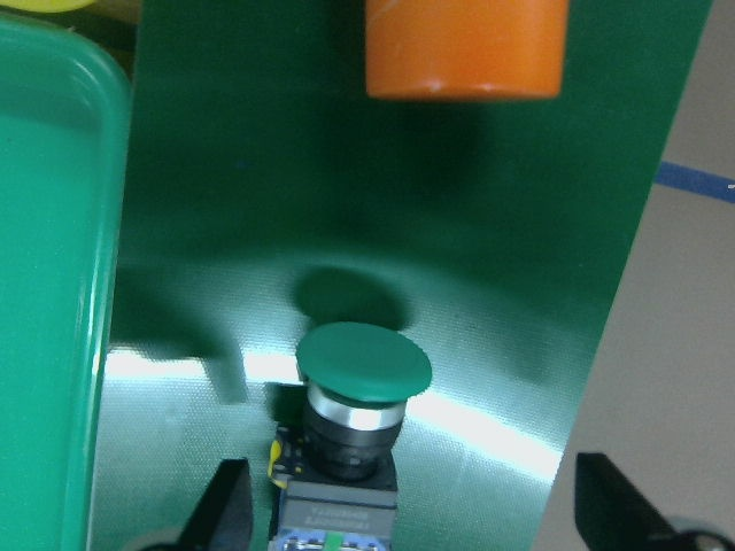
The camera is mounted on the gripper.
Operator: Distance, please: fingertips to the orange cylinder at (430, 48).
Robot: Distance is 11.6 centimeters.
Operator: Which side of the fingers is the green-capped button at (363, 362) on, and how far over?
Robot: My estimate is 1.3 centimeters to the left.
